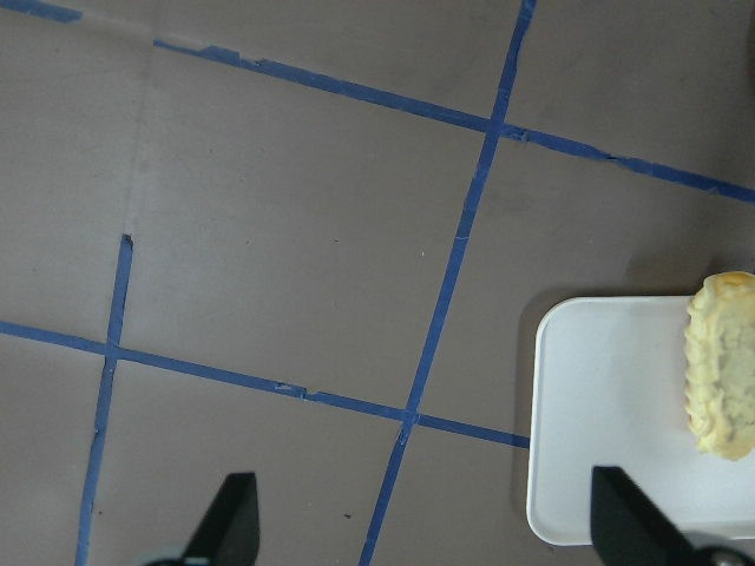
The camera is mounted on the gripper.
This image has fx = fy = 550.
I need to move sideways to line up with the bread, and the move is 234 mm to the right.
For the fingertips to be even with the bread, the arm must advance 238 mm.
